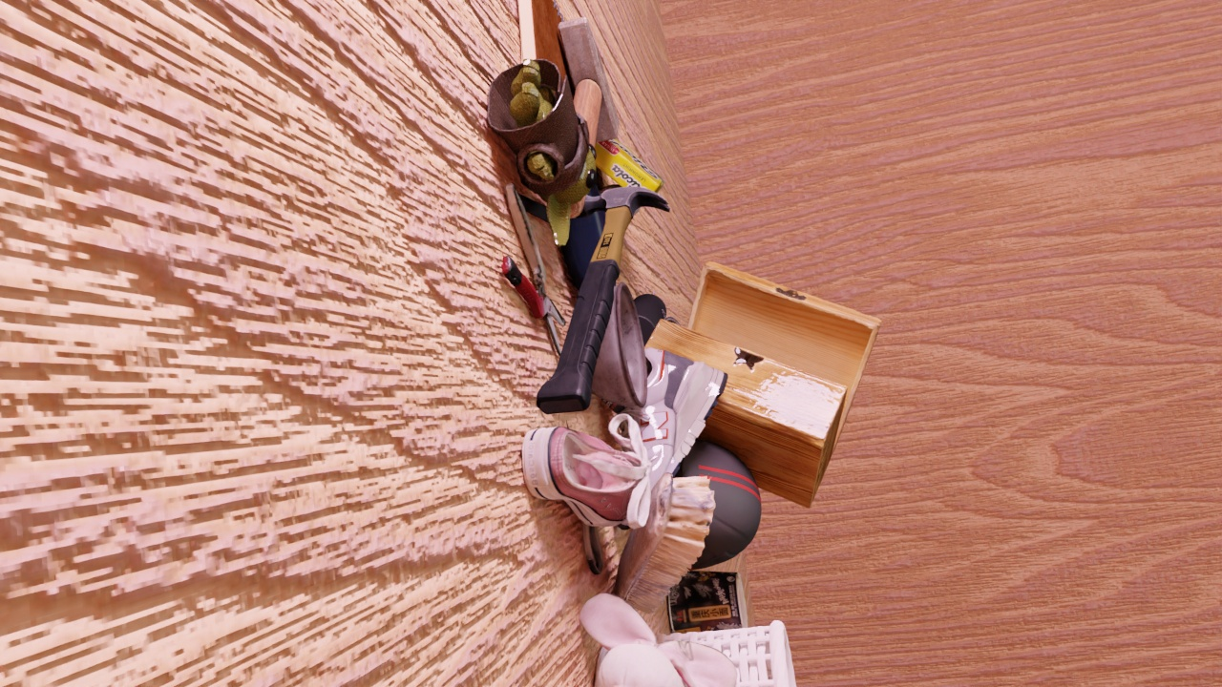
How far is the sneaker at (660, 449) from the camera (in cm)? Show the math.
Opposite edges: (701, 361), (623, 523)
Real size parallel to the image plane ≈ 22.3 cm
Size in pixels = √((701 - 623)² + (523 - 361)²) = 180 px
Focal length ≈ 880 px
Depth = focal length × real size / size in pixels = 880 × 22.3 / 180 = 109.0 cm
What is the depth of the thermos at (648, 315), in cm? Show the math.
Opposite edges: (635, 297), (647, 342)
Real size parallel to the image plane ≈ 7.3 cm
Size in pixels = √((647 - 635)² + (342 - 297)²) = 47 px
Depth = focal length × real size / size in pixels = 880 × 7.3 / 47 = 136.7 cm
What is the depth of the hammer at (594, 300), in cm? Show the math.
Opposite edges: (634, 187), (542, 412)
Real size parallel to the image plane ≈ 24.5 cm
Size in pixels = √((634 - 542)² + (412 - 187)²) = 243 px
Depth = focal length × real size / size in pixels = 880 × 24.5 / 243 = 88.7 cm
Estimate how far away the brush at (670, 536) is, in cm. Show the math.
Opposite edges: (705, 476), (633, 607)
Real size parallel to the image plane ≈ 15.5 cm
Size in pixels = √((705 - 633)² + (607 - 476)²) = 149 px
Depth = focal length × real size / size in pixels = 880 × 15.5 / 149 = 91.5 cm
